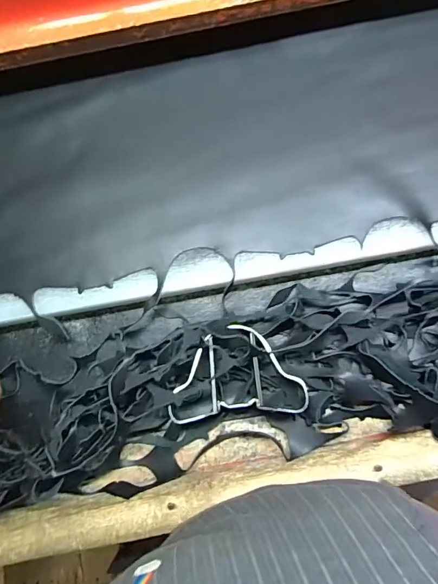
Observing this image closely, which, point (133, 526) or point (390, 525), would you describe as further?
point (133, 526)

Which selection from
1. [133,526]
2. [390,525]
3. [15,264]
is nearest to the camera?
[390,525]

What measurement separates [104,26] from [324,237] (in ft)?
1.024

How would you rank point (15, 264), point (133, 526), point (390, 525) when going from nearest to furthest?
point (390, 525), point (133, 526), point (15, 264)

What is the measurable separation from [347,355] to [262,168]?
0.229m

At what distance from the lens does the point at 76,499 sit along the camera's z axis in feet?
1.396

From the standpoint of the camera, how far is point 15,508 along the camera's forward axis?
1.379ft

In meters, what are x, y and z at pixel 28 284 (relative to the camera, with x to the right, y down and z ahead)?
(-0.208, -0.008, 0.454)

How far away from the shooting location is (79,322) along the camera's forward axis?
1.585 ft

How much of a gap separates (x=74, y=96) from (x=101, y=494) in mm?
443

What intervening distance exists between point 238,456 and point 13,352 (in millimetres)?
280

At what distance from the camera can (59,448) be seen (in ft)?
1.324

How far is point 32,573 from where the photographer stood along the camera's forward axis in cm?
122.5

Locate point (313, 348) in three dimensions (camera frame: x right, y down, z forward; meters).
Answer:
(0.102, 0.061, 0.450)

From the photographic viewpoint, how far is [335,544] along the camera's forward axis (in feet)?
0.763

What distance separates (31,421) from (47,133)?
12.81 inches

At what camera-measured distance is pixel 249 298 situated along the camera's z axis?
482 mm

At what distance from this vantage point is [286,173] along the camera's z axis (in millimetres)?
466

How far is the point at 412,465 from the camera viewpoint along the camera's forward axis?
395 mm

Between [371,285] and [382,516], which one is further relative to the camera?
[371,285]

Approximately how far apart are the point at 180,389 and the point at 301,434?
0.135 m

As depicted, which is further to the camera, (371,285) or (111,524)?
(371,285)

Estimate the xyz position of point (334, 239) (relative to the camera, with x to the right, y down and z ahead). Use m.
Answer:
(0.124, -0.057, 0.449)
